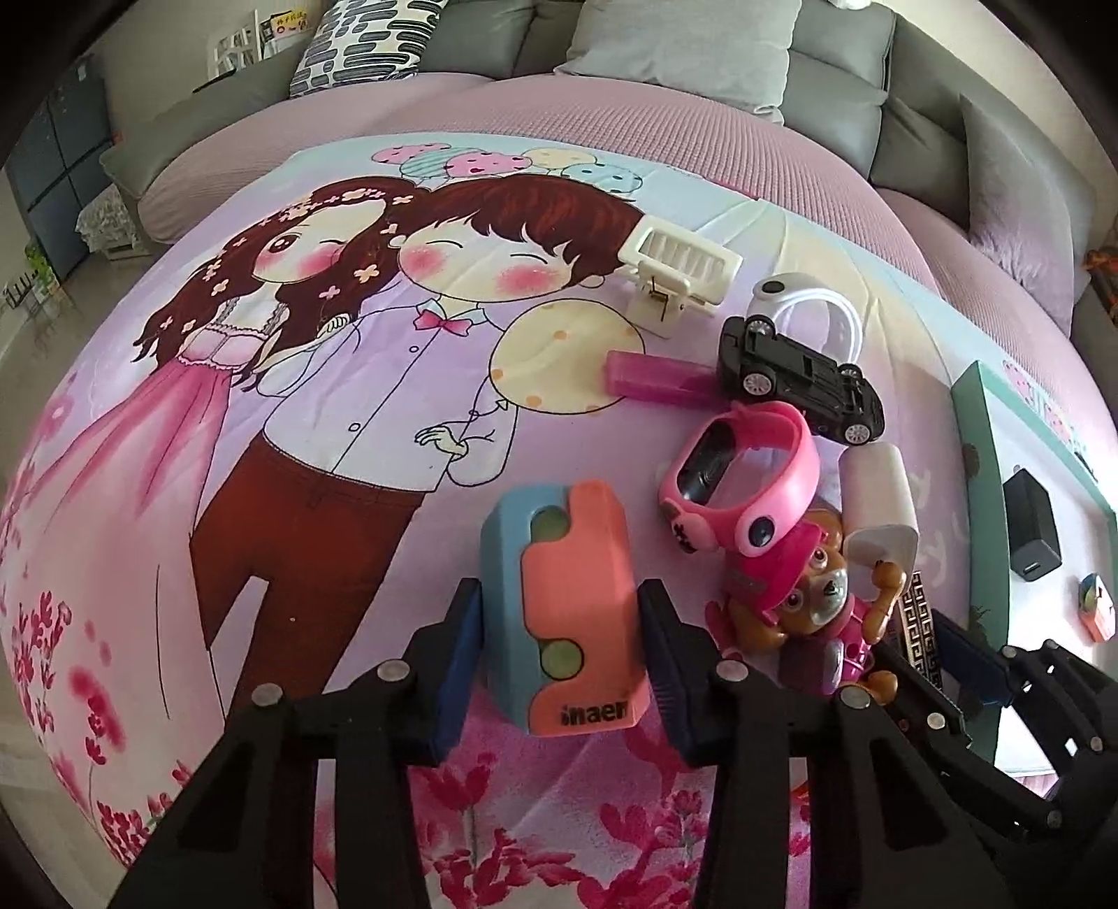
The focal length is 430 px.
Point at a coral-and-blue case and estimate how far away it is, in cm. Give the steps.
Position in the image: (570, 607)
Edges: (484, 618), (636, 599)
Size in the image = √((636 - 484)² + (618 - 599)²) = 153 px
Real size ≈ 4.1 cm
Distance from the camera = focal length · real size / size in the image = 430 · 4.1 / 153 = 11.5 cm
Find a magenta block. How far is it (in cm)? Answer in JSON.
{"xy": [650, 377], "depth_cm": 15.8}
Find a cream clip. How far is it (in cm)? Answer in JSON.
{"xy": [682, 269], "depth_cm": 17.2}
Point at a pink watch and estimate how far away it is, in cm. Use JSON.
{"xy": [740, 468], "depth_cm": 15.2}
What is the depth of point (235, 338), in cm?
16.5
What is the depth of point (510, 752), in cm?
10.3
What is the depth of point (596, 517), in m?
0.12
